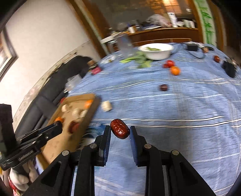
Quick one: depth of the counter at (180, 105)?
(A) 8.2 cm (B) 1.7 cm (C) 17.9 cm (D) 3.8 cm

C

I'm trying to figure out if the spot at pixel (109, 95) or the red date at (120, 130) is closer to the camera. Which?
(A) the spot at pixel (109, 95) (B) the red date at (120, 130)

B

What margin of depth does the spot at pixel (125, 102) have over the spot at pixel (173, 98)?
(A) 6.2 cm (B) 11.6 cm

A

I want to know how far the spot at pixel (175, 125) is from the camera.
(A) 10.4 cm (B) 15.9 cm

B

From the camera, how far is the spot at pixel (149, 62)?
(A) 57.9 cm (B) 35.4 cm

B

What is the distance between the camera and the spot at pixel (127, 121)?
(A) 11.6 cm (B) 40.5 cm (C) 6.2 cm (D) 21.7 cm

D

So how far away from us is the spot at pixel (66, 133) in this picture?
(A) 26.8 cm (B) 100.1 cm (C) 51.8 cm (D) 193.3 cm

A

